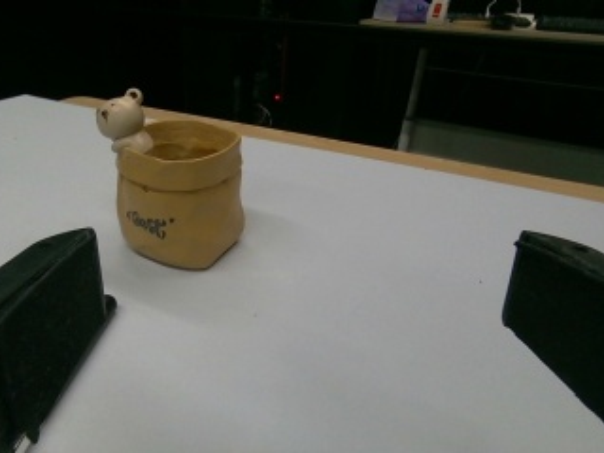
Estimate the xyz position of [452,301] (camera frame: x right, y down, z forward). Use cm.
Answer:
(8.8, 4.4, 25.2)

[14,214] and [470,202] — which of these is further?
[470,202]

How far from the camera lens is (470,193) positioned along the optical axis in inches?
15.01

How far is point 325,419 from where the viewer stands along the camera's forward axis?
0.585 feet

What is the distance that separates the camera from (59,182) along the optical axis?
35.6 cm

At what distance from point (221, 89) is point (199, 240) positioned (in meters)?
1.431

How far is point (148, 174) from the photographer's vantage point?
0.740ft

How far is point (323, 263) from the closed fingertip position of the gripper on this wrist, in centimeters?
16.6

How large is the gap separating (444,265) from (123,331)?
0.672 feet

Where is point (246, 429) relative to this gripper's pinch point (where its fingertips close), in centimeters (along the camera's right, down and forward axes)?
(-2.2, 7.9, 5.8)

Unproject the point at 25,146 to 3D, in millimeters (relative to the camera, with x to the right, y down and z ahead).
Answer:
(-305, -89, 425)

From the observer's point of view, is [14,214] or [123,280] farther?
[14,214]

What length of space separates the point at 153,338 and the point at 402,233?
19.5 centimetres

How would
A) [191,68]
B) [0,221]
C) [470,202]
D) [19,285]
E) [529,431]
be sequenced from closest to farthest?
1. [19,285]
2. [529,431]
3. [0,221]
4. [470,202]
5. [191,68]

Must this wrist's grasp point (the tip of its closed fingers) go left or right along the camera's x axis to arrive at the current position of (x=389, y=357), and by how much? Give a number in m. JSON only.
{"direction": "right", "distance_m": 0.045}

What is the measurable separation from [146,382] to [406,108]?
1.594 metres

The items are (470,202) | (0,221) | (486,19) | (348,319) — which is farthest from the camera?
(486,19)

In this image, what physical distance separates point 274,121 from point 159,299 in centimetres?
184.4

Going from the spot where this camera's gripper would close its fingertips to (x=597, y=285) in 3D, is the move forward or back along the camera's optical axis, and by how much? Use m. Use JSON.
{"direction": "back", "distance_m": 0.038}

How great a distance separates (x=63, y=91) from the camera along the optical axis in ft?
4.179

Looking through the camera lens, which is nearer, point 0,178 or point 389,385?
point 389,385

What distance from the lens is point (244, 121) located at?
6.301 ft

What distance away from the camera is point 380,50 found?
1.593m

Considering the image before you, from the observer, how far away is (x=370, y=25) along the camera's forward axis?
3.558 ft

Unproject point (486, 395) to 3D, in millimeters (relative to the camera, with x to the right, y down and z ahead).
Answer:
(84, 78, 196)

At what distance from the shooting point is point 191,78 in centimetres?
146.9

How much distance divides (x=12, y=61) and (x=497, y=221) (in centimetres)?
132.0
